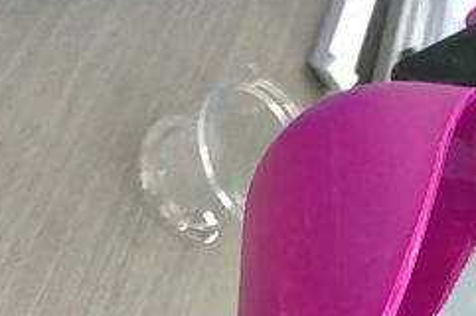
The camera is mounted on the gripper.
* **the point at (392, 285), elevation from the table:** 9.8 inches.
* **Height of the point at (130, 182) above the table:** 0.0 inches.
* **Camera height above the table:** 11.9 inches.
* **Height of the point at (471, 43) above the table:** 9.5 inches.
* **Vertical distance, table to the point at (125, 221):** 0.0 inches.
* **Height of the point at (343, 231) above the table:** 9.5 inches.
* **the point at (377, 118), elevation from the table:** 9.5 inches.
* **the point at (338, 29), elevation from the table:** 0.7 inches.
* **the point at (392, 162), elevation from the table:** 9.6 inches.
